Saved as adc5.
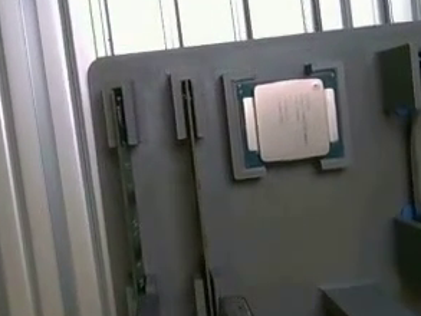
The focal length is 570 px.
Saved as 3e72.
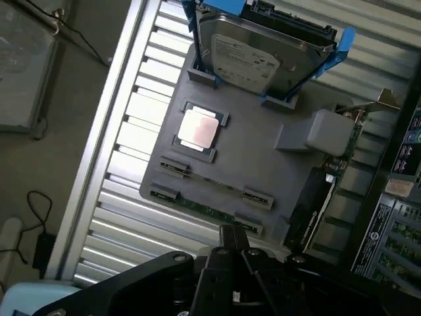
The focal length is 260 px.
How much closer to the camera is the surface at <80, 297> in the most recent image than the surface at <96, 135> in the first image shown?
24.1 cm
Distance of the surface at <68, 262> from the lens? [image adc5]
About 32.2 cm
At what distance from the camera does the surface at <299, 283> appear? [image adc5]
About 32.9 cm
